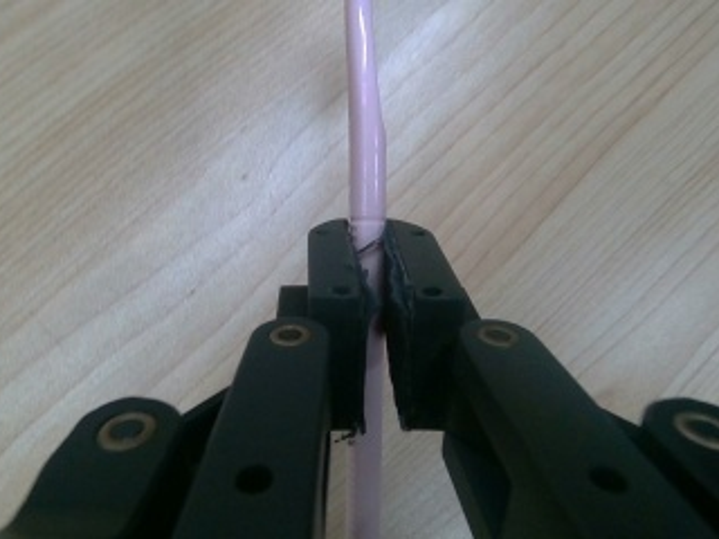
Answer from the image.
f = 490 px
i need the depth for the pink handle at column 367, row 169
3.8 inches.

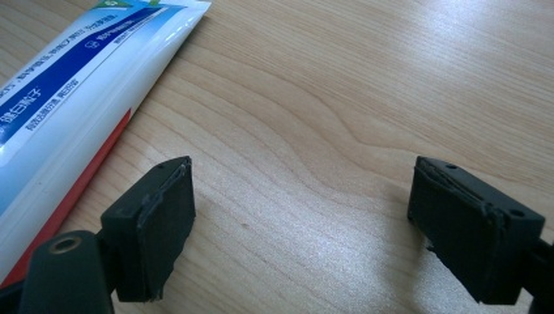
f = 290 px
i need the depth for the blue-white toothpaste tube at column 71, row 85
3.9 inches.

